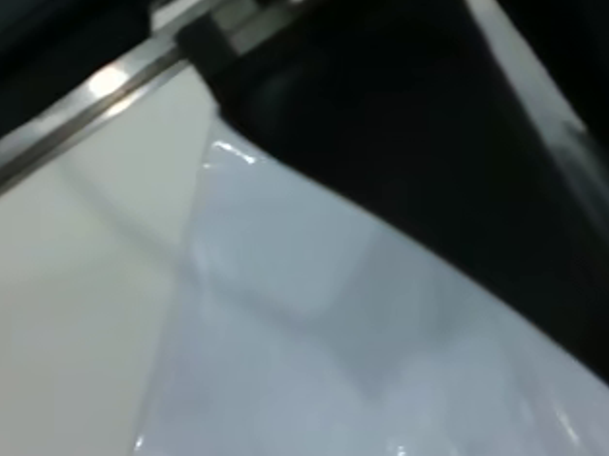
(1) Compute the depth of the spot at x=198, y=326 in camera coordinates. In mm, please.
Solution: Around 291 millimetres
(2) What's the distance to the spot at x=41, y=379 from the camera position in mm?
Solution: Around 308 millimetres
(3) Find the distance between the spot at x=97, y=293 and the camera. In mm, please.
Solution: Around 306 millimetres
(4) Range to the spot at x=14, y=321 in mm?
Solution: Around 315 millimetres
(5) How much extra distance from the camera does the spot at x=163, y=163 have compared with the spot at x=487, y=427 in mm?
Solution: Around 50 millimetres
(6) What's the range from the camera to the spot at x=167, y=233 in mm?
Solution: Around 301 millimetres
